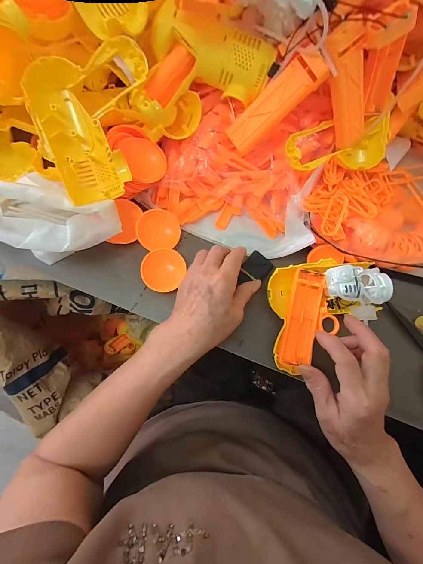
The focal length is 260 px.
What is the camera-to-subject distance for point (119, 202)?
0.325m

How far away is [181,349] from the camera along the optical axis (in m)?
0.244

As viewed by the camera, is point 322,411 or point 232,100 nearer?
point 322,411

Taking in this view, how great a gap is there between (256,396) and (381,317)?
25.0 cm

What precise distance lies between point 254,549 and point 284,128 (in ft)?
1.293

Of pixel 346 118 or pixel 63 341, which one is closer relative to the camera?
pixel 346 118

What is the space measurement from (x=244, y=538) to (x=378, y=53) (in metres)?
0.457

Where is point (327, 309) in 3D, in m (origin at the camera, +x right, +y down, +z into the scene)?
(0.134, 0.032, 0.298)

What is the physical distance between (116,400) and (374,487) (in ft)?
0.855

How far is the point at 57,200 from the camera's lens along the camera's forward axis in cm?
27.7

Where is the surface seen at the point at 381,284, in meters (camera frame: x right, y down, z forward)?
(0.191, 0.003, 0.290)

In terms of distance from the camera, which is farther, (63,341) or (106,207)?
(63,341)

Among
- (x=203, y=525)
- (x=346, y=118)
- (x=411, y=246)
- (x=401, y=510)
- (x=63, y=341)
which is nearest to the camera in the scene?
(x=203, y=525)

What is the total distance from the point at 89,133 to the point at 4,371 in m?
0.443

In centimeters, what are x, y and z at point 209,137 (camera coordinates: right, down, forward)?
(-0.2, -17.3, 30.9)

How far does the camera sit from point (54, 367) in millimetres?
554

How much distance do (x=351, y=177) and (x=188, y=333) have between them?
0.934 ft

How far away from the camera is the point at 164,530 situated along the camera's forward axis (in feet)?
0.577

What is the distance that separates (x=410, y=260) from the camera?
0.312m

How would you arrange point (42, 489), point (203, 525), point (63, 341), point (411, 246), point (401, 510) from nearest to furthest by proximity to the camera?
1. point (203, 525)
2. point (42, 489)
3. point (401, 510)
4. point (411, 246)
5. point (63, 341)

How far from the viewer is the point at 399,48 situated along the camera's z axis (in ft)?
0.882

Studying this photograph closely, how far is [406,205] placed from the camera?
1.129 feet

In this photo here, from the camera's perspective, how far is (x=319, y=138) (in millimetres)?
326
